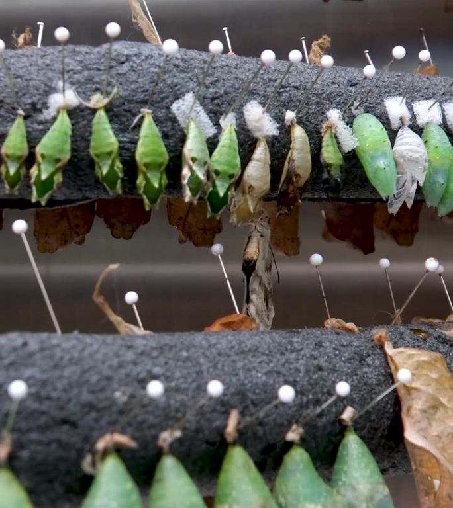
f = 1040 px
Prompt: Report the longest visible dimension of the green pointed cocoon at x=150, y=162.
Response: Approximately 1.1 inches.

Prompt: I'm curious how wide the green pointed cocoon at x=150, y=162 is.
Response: That'd be about 0.3 inches.

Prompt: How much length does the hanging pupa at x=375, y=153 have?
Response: Around 1.1 inches, longest side.

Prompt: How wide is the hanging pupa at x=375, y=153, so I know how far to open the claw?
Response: About 0.4 inches across.

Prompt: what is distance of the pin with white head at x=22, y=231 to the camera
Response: Somewhere near 11.5 inches.

